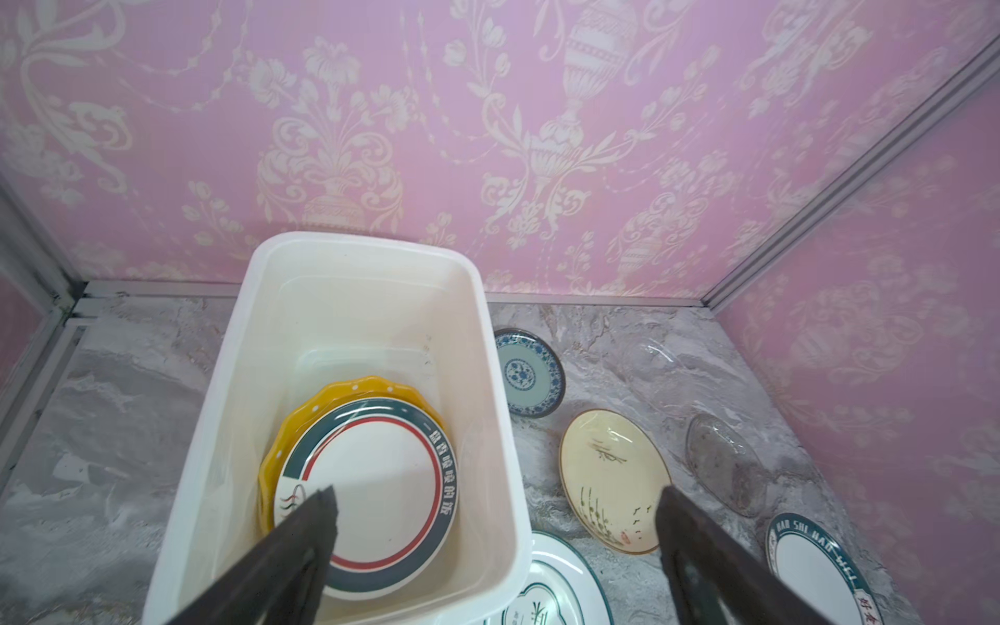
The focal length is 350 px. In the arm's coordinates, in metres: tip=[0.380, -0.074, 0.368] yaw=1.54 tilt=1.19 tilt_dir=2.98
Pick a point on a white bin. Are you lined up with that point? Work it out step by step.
White bin: at (238, 347)
Where the gripper would land if lowered straight down: (390, 587)
Error right in the image ≈ -0.158 m
Error up in the image ≈ 0.137 m
Image right, in the arm's axes = (cos(yaw), sin(yaw)) = (cos(1.54), sin(1.54)) = (0.031, 1.000)
Image up, in the arm's axes = (-sin(yaw), cos(yaw)) = (-1.000, 0.031)
Move = error right × image right + error up × image up = -0.158 × (0.031, 1.000) + 0.137 × (-1.000, 0.031) = (-0.142, -0.154) m
New position = tip + move = (0.380, -0.074) + (-0.142, -0.154) = (0.238, -0.228) m
Length of the move = √((-0.142)² + (-0.154)²) = 0.209 m
Lined up (within 0.02 m)? 0.209 ≥ 0.02, so no
